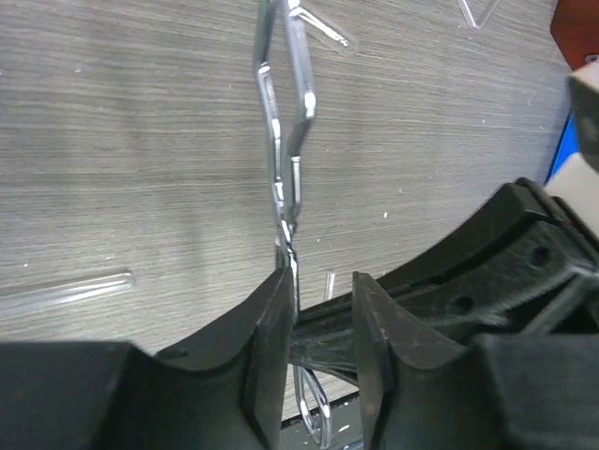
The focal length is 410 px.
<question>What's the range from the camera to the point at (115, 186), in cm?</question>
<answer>26.4 centimeters.</answer>
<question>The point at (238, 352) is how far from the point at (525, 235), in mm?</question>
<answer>119 millimeters.</answer>
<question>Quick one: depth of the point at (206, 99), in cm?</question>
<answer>28.2 centimeters.</answer>
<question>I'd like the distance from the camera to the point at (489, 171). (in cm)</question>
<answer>47.3 centimeters.</answer>
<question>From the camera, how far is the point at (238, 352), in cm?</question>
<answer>7.1 centimeters.</answer>
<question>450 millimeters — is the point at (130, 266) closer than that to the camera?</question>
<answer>Yes.</answer>
